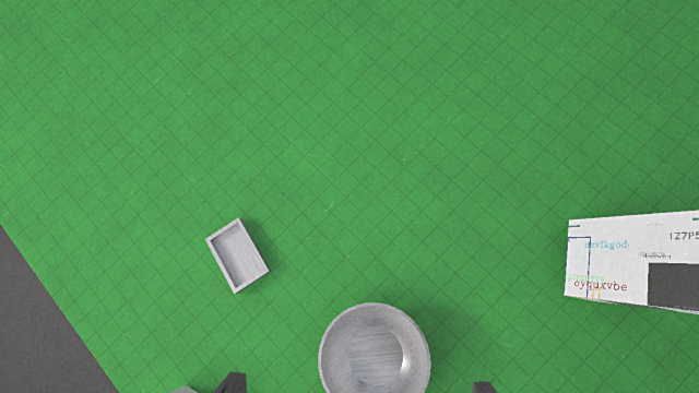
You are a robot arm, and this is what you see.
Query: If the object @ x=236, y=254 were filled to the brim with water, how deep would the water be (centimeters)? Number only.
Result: 0.8
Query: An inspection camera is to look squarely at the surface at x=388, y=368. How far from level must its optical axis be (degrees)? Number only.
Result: 90
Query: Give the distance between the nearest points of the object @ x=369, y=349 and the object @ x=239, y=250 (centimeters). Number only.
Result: 9.5
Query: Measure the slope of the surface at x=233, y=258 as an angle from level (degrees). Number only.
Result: 0
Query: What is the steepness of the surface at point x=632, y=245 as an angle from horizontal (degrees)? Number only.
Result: 60
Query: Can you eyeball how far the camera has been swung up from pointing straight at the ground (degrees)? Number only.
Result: 15
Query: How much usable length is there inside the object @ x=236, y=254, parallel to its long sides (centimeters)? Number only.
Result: 6.4
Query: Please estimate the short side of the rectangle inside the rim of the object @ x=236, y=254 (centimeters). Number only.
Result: 3.8
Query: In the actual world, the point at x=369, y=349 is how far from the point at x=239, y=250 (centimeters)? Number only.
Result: 18.4
